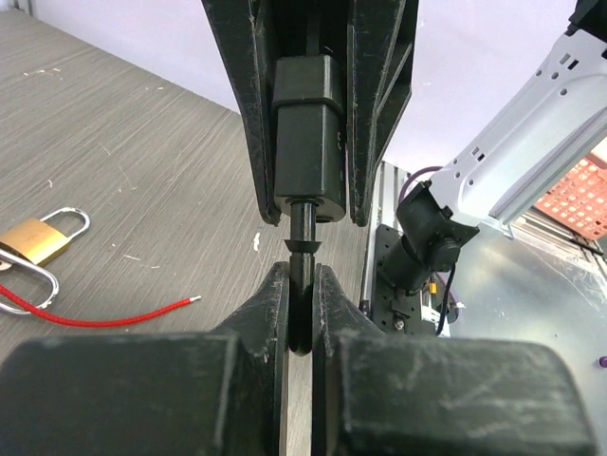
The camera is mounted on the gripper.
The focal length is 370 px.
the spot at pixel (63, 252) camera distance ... 37.1cm.
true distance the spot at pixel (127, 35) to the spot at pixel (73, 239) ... 47.8cm.
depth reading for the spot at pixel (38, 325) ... 31.9cm.
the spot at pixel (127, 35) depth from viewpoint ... 67.7cm.
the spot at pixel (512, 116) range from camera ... 35.3cm.
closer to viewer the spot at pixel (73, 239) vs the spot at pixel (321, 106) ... The spot at pixel (321, 106).
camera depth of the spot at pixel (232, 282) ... 42.4cm.
